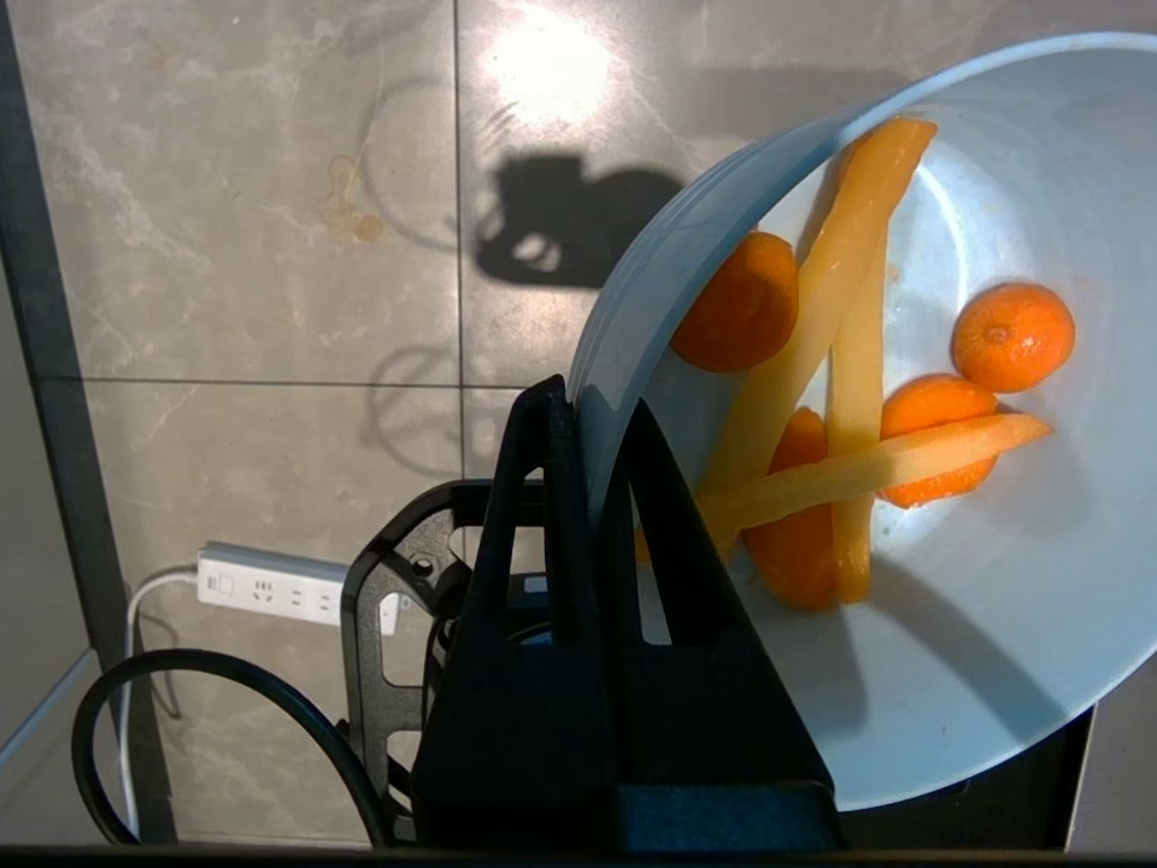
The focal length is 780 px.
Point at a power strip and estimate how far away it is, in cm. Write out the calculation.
Location: (282, 586)
Endpoints: (265, 612), (275, 553)
Span in pixels = sqrt((275 - 265)^2 + (612 - 553)^2) = 60 px
Real span: about 6.3 cm
Distance from the camera = focal length * real span / span in pixels = 780 * 6.3 / 60 = 81.9 cm
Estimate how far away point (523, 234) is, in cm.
69.3
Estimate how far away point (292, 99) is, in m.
0.661
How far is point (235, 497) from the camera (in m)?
0.804
